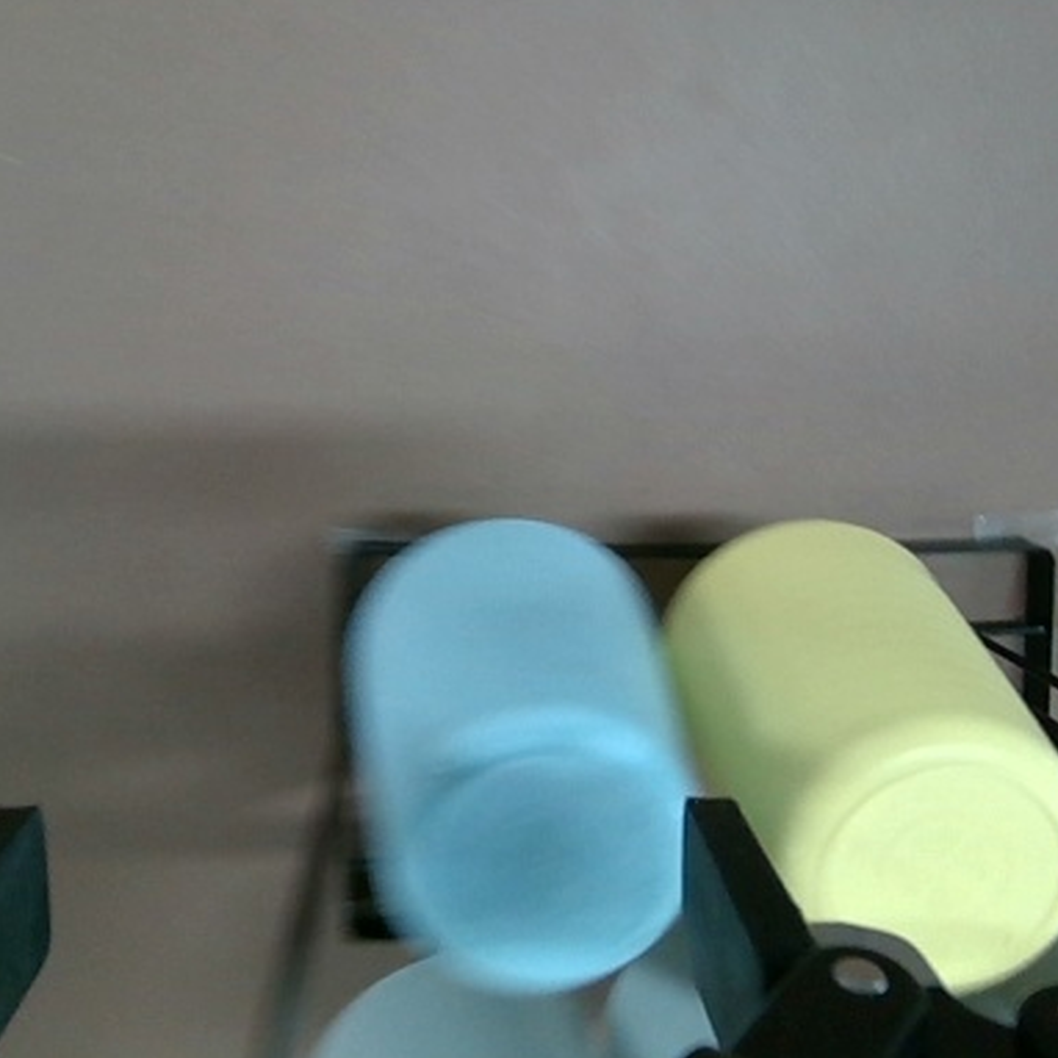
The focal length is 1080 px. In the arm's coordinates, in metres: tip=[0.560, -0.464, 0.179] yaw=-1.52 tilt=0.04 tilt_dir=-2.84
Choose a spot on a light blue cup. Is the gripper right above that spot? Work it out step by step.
Light blue cup: pixel (513, 768)
Spot straight below the gripper: (385, 681)
Error right in the image ≈ 0.024 m
Error up in the image ≈ -0.004 m
Image right, in the arm's axes = (cos(yaw), sin(yaw)) = (cos(-1.52), sin(-1.52)) = (0.051, -0.999)
Image up, in the arm's axes = (-sin(yaw), cos(yaw)) = (0.999, 0.051)
Move = error right * image right + error up * image up = 0.024 * (0.051, -0.999) + (-0.004) * (0.999, 0.051) = (-0.003, -0.024) m
Target = tip + move = (0.560, -0.464) + (-0.003, -0.024) = (0.557, -0.488) m
Length of the move = sqrt((-0.003)^2 + (-0.024)^2) = 0.024 m
Lined up (within 0.02 m)? 0.024 >= 0.02, so no
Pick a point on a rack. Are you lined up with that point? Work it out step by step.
Rack: pixel (1017, 560)
Spot straight below the gripper: (385, 681)
Error right in the image ≈ 0.204 m
Error up in the image ≈ -0.014 m (as if seen from straight overhead; perspective puts the point's pixel above the landing spot)
Image right, in the arm's axes = (cos(yaw), sin(yaw)) = (cos(-1.52), sin(-1.52)) = (0.051, -0.999)
Image up, in the arm's axes = (-sin(yaw), cos(yaw)) = (0.999, 0.051)
Move = error right * image right + error up * image up = 0.204 * (0.051, -0.999) + (-0.014) * (0.999, 0.051) = (-0.004, -0.205) m
Target = tip + move = (0.560, -0.464) + (-0.004, -0.205) = (0.556, -0.669) m
Length of the move = sqrt((-0.004)^2 + (-0.205)^2) = 0.205 m
Lined up (within 0.02 m)? 0.205 >= 0.02, so no
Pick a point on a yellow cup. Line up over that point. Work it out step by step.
Yellow cup: pixel (887, 746)
Spot straight below the gripper: (385, 681)
Error right in the image ≈ 0.085 m
Error up in the image ≈ 0.003 m
Image right, in the arm's axes = (cos(yaw), sin(yaw)) = (cos(-1.52), sin(-1.52)) = (0.051, -0.999)
Image up, in the arm's axes = (-sin(yaw), cos(yaw)) = (0.999, 0.051)
Move = error right * image right + error up * image up = 0.085 * (0.051, -0.999) + 0.003 * (0.999, 0.051) = (0.007, -0.085) m
Target = tip + move = (0.560, -0.464) + (0.007, -0.085) = (0.567, -0.549) m
Length of the move = sqrt(0.007^2 + (-0.085)^2) = 0.085 m
Lined up already (within 0.02 m)? 0.085 >= 0.02, so no
